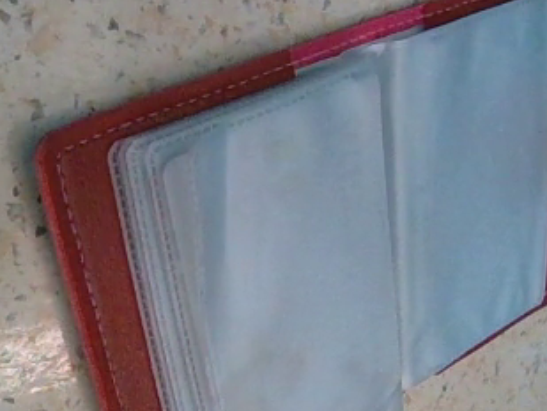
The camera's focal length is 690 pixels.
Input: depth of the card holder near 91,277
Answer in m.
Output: 0.120 m
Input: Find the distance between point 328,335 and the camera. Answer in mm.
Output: 159 mm
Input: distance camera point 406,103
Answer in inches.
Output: 6.4 in
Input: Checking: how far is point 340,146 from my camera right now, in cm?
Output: 14.9 cm
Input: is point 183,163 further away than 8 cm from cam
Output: yes
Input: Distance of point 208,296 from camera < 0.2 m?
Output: yes
